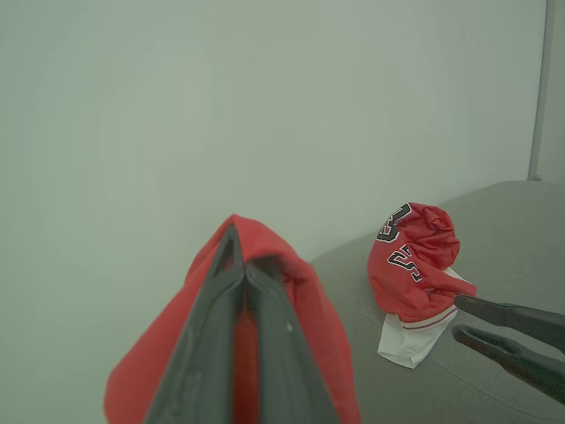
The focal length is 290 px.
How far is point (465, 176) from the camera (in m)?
1.079
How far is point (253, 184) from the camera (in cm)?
67.5
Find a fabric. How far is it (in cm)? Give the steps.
Location: (415, 284)
Opposite edges: (411, 203), (430, 349)
Size in the image = √((430 − 411)² + (349 − 203)²) = 147 px
Physical size ≈ 24.8 cm
Distance = focal length × physical size ÷ size in the image = 290 × 24.8 ÷ 147 = 48.9 cm
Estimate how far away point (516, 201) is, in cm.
84.5
